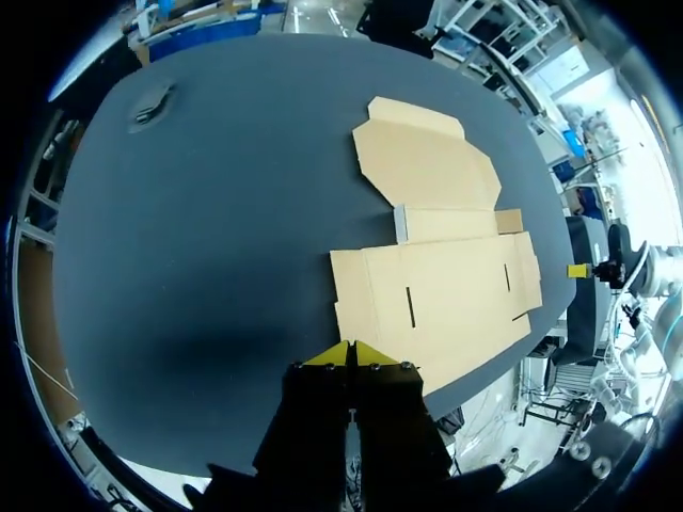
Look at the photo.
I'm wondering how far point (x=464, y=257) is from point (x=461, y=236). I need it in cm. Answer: About 2.9 cm.
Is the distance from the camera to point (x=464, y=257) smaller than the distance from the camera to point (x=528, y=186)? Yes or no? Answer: Yes
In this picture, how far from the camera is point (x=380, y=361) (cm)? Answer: 8.6 cm from the camera.
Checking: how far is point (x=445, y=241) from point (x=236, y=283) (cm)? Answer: 24.1 cm
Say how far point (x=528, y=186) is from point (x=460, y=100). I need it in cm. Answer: About 25.0 cm, straight-line.
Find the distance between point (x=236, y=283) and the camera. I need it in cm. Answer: Approximately 18.7 cm.
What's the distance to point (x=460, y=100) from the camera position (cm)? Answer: That's 35.3 cm.
